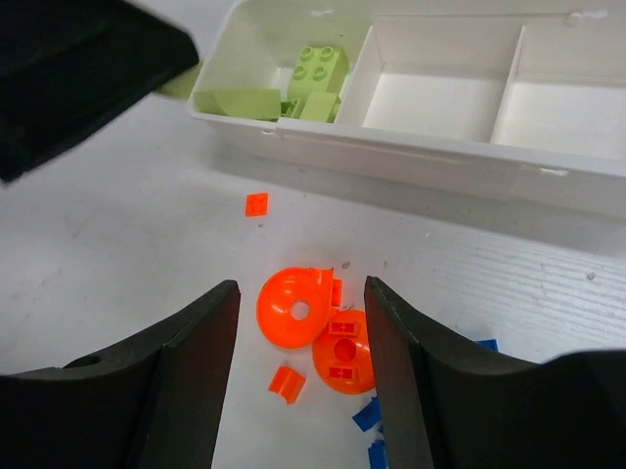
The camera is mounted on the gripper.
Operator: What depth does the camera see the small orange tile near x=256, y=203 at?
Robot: 279mm
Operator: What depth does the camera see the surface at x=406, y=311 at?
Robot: 105mm
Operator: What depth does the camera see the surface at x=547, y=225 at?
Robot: 207mm
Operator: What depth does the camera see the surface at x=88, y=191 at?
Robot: 349mm
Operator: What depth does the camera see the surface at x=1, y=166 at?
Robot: 111mm
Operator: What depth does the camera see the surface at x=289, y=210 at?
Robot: 268mm
